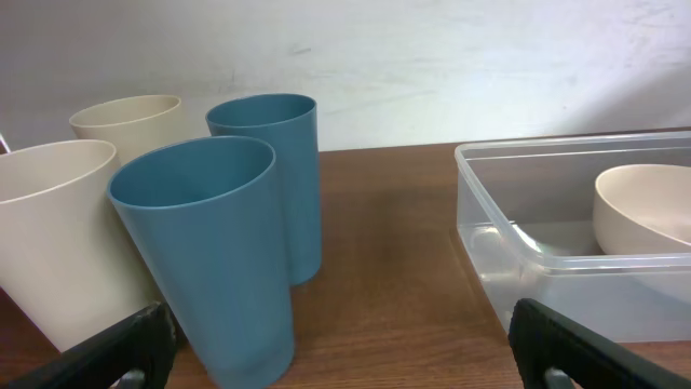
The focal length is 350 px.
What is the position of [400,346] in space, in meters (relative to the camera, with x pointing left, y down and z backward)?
(-0.043, 0.121, -0.279)

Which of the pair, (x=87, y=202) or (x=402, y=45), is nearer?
(x=87, y=202)

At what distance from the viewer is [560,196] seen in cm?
39.0

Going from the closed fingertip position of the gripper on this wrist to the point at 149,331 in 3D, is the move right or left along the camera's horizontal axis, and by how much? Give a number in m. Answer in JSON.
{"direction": "left", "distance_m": 0.046}

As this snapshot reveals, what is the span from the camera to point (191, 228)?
17.1 cm

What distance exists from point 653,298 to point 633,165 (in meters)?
0.183

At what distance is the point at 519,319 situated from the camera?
0.091 m

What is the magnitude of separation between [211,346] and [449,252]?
0.251m

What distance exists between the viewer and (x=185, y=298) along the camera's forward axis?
0.197m

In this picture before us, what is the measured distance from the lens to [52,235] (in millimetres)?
208

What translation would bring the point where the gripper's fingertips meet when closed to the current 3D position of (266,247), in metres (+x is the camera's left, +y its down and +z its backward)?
(0.046, -0.003, -0.108)

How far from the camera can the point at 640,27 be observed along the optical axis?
55.6cm

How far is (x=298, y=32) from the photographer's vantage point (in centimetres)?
54.8

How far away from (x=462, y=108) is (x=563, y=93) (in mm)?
175

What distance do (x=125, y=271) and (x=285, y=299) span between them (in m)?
0.119

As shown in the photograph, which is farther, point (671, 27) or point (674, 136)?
point (671, 27)

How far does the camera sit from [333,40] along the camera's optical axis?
55.6 cm

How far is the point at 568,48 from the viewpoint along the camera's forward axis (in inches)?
22.38

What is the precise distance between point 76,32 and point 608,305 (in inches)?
29.50

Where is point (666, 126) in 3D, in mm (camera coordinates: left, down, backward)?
(-590, -126, -639)

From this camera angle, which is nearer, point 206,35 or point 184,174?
point 184,174

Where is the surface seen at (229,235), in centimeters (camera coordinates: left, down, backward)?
(6.1, 2.1, -18.2)

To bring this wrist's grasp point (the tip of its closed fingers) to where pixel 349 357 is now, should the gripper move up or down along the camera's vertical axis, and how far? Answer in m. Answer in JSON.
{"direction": "down", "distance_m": 0.093}

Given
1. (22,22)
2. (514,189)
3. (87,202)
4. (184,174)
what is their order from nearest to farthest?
(87,202) → (184,174) → (514,189) → (22,22)

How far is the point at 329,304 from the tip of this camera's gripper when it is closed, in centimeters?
23.7

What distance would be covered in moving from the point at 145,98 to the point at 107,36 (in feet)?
0.870

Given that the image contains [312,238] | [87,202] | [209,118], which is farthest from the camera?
[312,238]
